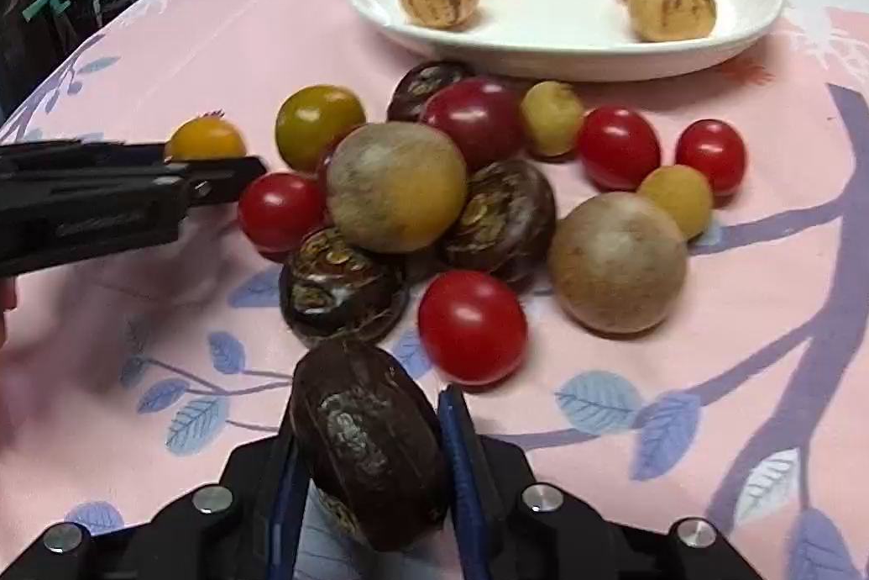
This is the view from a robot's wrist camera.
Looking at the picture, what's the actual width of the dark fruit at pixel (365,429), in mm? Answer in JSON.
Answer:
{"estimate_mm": 26}
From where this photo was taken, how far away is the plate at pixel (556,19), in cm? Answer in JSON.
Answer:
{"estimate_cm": 24.5}
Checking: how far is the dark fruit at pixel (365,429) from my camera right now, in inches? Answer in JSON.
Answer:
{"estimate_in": 3.5}
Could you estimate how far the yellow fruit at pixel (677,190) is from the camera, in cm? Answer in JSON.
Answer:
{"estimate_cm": 14.1}
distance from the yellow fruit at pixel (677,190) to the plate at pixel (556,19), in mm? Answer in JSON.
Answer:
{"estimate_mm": 152}
